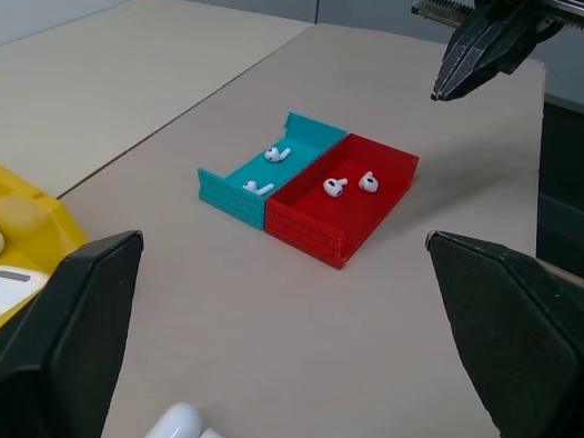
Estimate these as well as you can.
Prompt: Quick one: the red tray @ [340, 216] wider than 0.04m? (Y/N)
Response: Y

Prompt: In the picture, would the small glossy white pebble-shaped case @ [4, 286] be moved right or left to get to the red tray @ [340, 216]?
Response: right

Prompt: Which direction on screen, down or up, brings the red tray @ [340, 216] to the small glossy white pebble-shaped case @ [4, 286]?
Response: down

